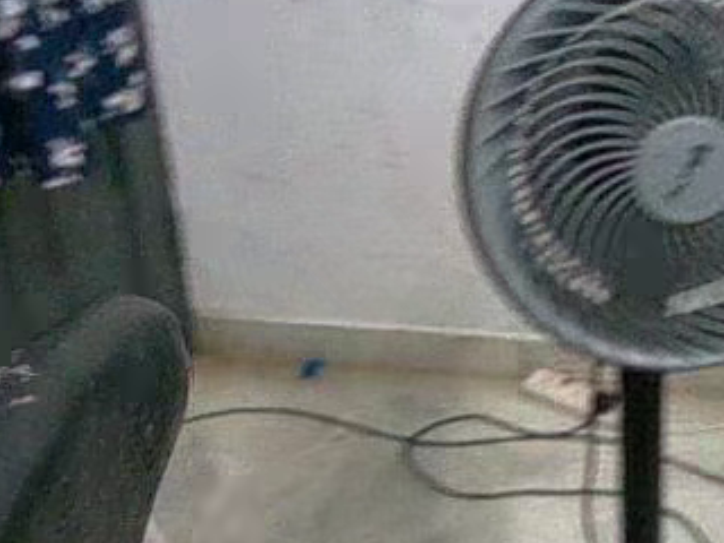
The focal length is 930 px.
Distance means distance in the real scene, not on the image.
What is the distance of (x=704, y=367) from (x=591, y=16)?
8.64 inches

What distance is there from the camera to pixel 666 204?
526 mm

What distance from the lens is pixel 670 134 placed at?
0.518 metres

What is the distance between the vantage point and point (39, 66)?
84.1 cm

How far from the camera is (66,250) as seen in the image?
1.108 metres

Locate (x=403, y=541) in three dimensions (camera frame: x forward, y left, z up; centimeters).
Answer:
(113.2, -5.2, -33.5)

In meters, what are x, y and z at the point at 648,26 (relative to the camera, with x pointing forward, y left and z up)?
(0.516, -0.162, 0.139)

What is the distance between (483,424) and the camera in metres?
1.320

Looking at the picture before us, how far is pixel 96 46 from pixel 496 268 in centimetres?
64.9

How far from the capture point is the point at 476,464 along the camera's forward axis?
49.18 inches

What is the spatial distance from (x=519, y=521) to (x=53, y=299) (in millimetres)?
627

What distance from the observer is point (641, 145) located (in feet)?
1.717

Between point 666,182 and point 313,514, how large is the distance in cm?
78.7

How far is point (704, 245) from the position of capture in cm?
54.0

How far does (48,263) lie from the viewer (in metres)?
1.069

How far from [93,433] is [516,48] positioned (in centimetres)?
48.2

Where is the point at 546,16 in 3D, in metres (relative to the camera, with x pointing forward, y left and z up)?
(0.518, -0.104, 0.144)

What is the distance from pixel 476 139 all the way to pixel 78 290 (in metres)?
0.724
